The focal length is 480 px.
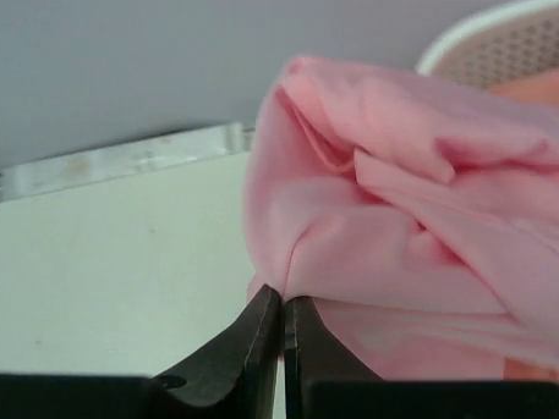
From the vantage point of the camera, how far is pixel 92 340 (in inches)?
19.45

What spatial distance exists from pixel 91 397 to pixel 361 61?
412 mm

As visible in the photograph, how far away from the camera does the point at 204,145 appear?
513mm

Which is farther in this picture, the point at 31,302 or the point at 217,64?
the point at 31,302

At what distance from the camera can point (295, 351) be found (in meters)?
0.091

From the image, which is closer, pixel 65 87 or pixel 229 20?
pixel 229 20

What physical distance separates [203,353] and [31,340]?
1.685ft

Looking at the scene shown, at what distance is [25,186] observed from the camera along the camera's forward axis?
0.589 metres

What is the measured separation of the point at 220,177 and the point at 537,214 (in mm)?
334

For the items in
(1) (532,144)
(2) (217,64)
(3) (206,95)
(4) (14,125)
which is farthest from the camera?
(4) (14,125)

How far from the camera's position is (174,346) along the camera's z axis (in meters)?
0.460

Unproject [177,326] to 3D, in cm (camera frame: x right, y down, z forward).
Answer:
(-9.8, 11.4, 46.3)

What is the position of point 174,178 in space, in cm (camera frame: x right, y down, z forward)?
(-10.8, -3.1, 50.6)

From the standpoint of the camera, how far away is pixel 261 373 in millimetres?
80

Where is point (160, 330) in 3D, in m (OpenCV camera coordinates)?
(-0.116, 0.119, 0.469)

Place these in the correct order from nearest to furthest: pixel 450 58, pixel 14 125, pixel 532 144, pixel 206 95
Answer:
pixel 532 144 → pixel 450 58 → pixel 206 95 → pixel 14 125

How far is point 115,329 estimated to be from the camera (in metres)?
0.487

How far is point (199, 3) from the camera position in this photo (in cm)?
34.5

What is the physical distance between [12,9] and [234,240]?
248 millimetres

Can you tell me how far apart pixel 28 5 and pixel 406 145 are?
11.32 inches

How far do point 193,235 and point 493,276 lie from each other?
33.5 centimetres

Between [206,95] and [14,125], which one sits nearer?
[206,95]

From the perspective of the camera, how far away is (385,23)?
0.368 m
